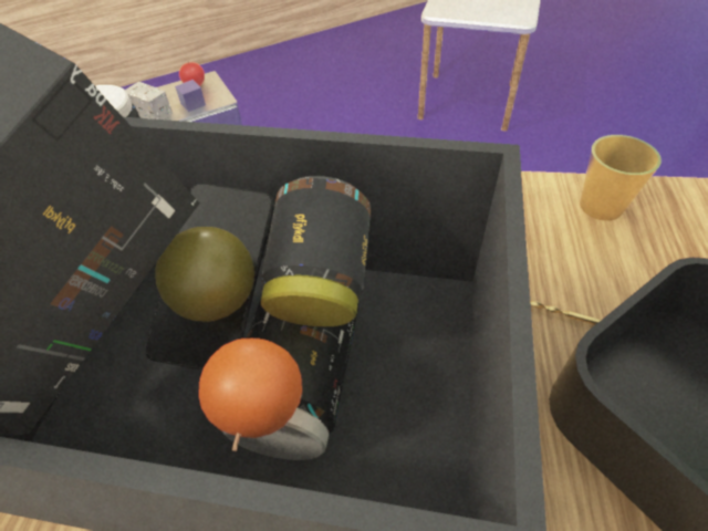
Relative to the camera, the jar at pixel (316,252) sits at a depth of 338 mm.
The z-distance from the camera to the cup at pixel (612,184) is 531 mm.
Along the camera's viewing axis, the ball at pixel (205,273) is 343 mm out.
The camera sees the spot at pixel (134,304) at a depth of 521 mm.
